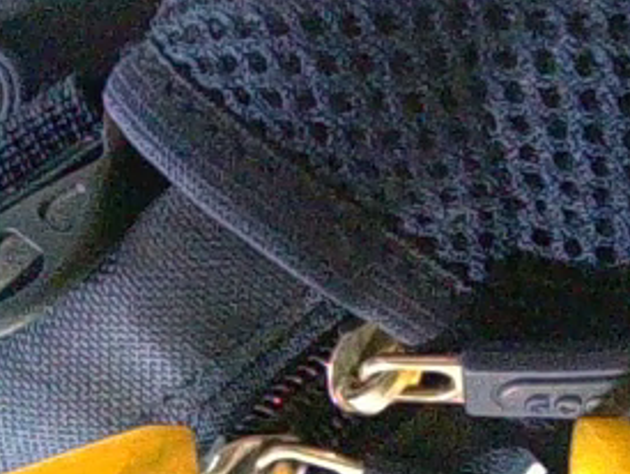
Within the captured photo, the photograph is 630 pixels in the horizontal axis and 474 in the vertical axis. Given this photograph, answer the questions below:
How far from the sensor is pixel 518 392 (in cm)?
10.0

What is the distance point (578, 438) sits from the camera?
0.293 ft

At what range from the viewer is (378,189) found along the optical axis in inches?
3.93

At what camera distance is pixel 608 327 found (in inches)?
4.13

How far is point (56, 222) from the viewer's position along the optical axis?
0.119 m

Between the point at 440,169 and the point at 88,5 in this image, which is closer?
the point at 440,169

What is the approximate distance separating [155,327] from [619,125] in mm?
61

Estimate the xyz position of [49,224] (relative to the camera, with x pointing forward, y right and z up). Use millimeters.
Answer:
(119, -34, 2)

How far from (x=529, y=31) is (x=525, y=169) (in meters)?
0.015

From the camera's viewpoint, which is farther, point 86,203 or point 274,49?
point 86,203

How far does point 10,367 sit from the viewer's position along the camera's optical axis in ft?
0.408

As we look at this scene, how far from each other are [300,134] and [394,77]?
0.012 meters

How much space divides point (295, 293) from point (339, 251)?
0.015 m

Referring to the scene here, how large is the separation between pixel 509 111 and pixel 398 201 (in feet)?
0.051

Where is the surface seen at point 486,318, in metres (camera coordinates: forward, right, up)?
(0.104, 0.020, -0.009)

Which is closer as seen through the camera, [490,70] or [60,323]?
[490,70]

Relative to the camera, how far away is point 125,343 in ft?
0.386

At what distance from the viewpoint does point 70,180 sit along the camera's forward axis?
0.119 meters

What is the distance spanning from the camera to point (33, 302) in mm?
118

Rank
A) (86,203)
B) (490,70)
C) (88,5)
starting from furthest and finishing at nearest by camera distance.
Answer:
(88,5)
(86,203)
(490,70)

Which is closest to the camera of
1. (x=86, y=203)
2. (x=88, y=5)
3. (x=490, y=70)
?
(x=490, y=70)

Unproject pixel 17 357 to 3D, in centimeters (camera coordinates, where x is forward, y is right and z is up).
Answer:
(12.4, -3.9, -1.6)

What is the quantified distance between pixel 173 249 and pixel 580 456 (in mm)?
54
